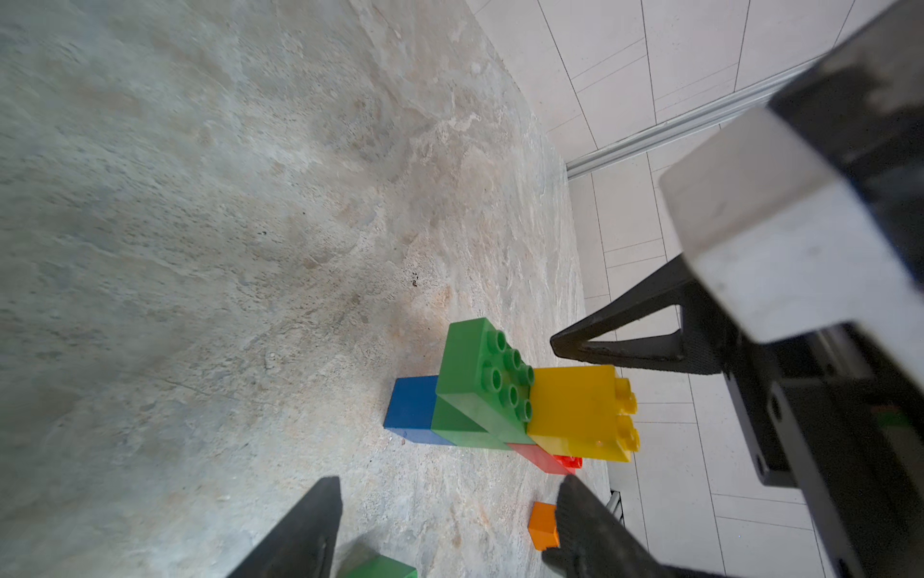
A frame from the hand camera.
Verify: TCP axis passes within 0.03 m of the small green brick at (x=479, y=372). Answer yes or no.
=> yes
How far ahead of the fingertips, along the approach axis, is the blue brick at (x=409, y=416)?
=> 0.079 m
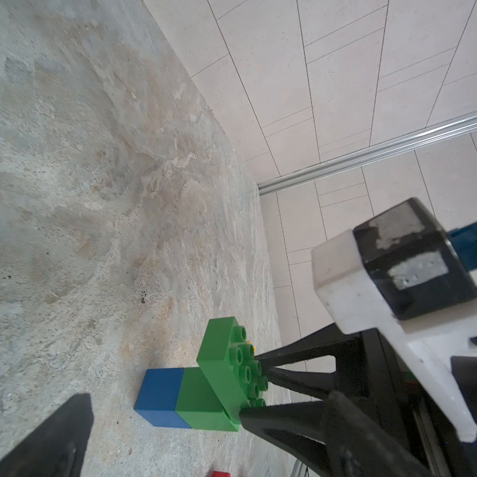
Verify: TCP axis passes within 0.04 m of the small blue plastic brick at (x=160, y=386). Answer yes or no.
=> no
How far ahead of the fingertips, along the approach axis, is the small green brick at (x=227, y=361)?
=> 0.046 m
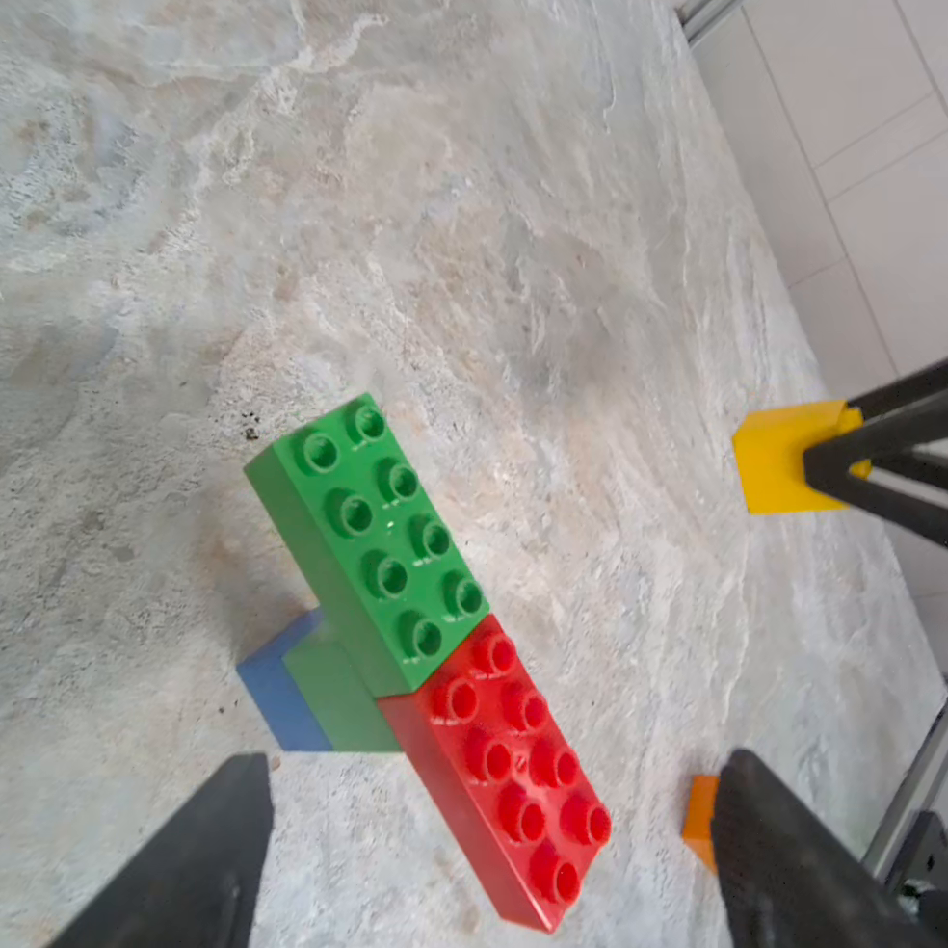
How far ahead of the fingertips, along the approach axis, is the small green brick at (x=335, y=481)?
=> 0.063 m
